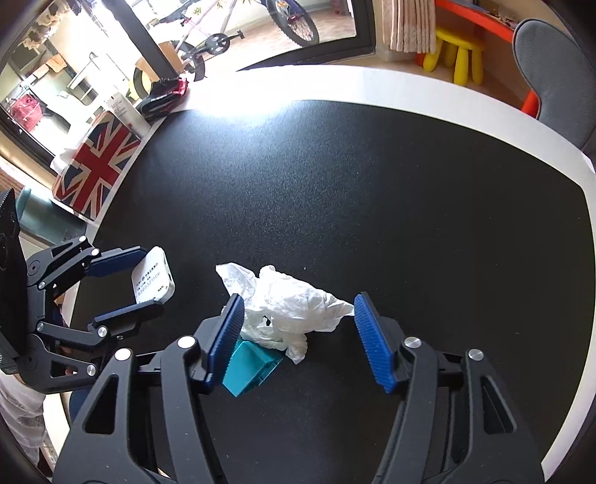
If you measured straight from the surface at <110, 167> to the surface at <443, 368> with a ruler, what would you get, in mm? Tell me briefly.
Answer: Somewhere around 456 millimeters.
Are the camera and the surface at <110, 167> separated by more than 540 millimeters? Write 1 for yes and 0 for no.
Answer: 0
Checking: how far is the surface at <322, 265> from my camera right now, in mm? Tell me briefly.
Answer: It's 156 millimeters away.
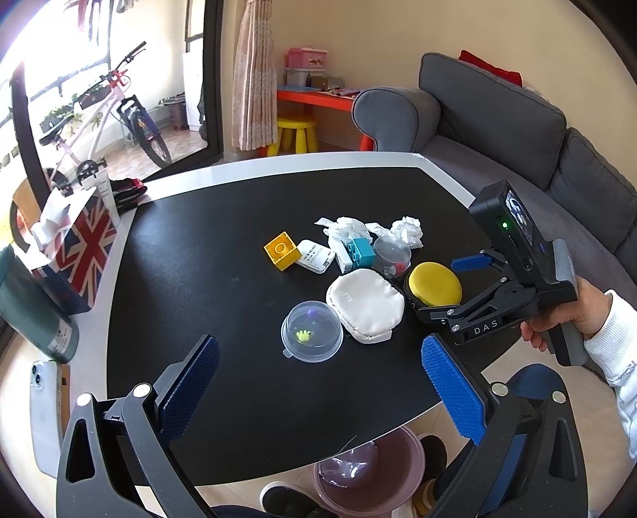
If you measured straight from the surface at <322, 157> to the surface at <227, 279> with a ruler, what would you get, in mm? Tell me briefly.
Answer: Somewhere around 378 millimeters.
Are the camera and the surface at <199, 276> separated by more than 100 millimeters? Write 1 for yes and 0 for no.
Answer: 1
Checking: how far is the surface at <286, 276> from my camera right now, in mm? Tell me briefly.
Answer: It's 285 millimeters away.
